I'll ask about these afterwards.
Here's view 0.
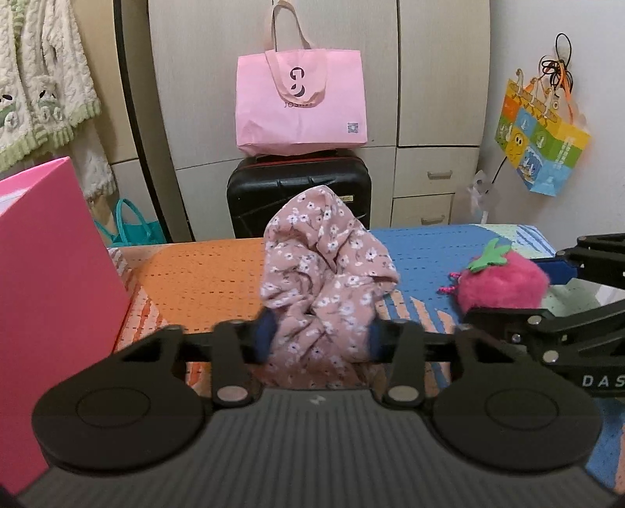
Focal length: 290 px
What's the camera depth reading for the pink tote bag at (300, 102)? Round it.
64 centimetres.
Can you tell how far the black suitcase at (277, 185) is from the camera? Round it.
66 centimetres.
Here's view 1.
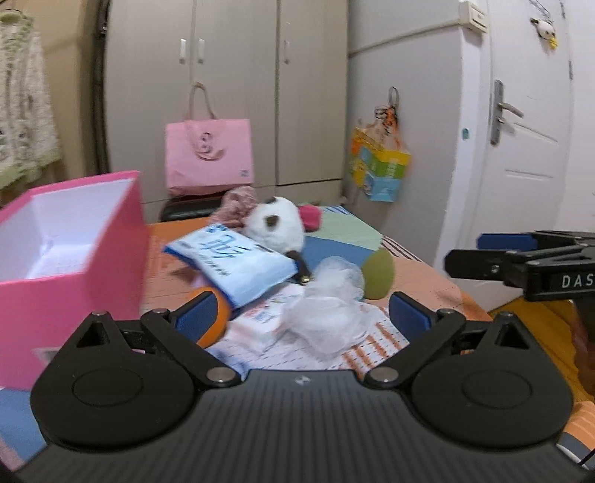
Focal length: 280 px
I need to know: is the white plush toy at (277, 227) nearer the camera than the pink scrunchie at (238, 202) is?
Yes.
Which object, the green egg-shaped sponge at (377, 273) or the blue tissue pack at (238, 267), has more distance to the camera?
The green egg-shaped sponge.
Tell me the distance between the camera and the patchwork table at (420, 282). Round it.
32 centimetres.
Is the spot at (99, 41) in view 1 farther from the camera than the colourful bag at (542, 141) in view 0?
Yes.
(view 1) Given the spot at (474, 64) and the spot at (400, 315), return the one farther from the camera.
The spot at (474, 64).
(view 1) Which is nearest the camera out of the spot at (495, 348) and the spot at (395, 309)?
The spot at (495, 348).
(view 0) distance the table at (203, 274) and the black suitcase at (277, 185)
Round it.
48 centimetres.
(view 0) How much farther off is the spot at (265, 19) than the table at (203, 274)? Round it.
39 centimetres.
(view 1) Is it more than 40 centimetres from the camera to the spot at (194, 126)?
Yes.
